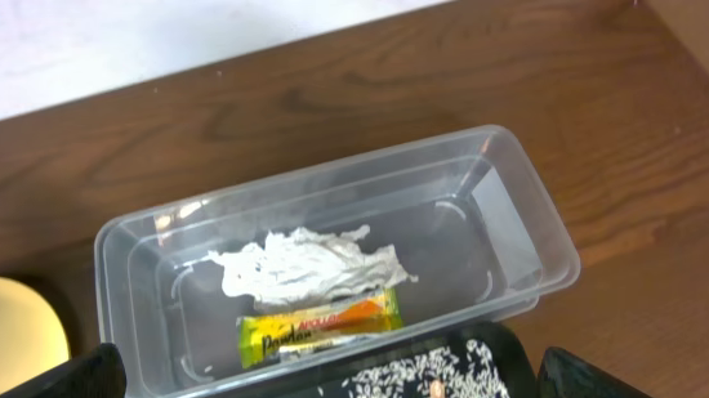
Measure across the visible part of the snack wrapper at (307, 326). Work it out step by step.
True size ≈ 13.3 cm
Edge pixels: (239, 344), (396, 303)
Size in pixels = √((396 − 239)² + (344 − 303)²) = 162 px
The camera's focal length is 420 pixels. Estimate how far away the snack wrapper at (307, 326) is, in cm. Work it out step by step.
Depth = focal length × true size ÷ size in pixels = 420 × 13.3 ÷ 162 = 34.5 cm
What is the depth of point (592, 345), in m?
0.360
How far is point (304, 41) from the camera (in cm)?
49.3
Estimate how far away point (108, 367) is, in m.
0.089
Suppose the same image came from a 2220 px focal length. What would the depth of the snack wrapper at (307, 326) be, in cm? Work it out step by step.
Depth = focal length × true size ÷ size in pixels = 2220 × 13.3 ÷ 162 = 182.3 cm
